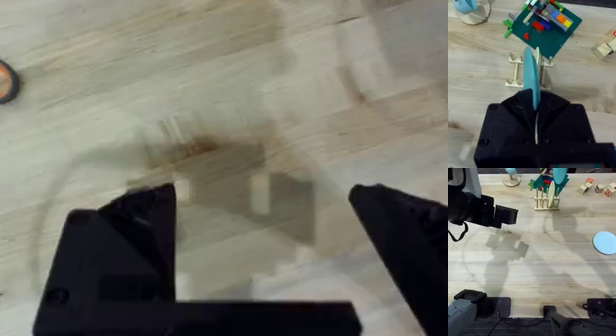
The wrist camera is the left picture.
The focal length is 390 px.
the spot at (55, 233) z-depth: 0.373 m.
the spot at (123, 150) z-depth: 0.387 m.
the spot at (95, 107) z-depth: 0.384 m.
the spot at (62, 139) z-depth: 0.378 m.
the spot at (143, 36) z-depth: 0.395 m.
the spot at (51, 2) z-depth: 0.382 m.
